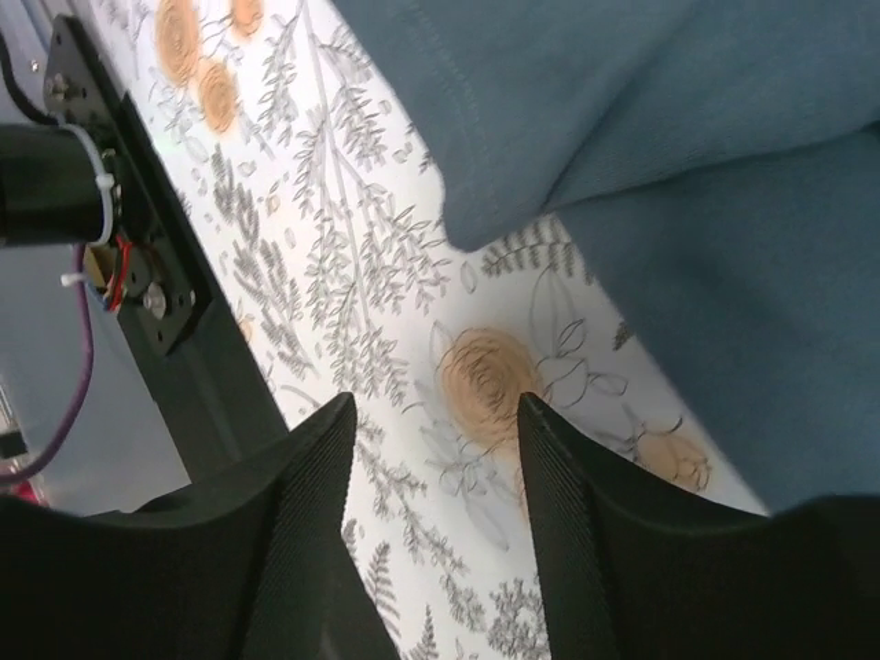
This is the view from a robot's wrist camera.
The horizontal offset in the image from the tool tip to the shirt at (715, 165) is 5.4 cm to the right.
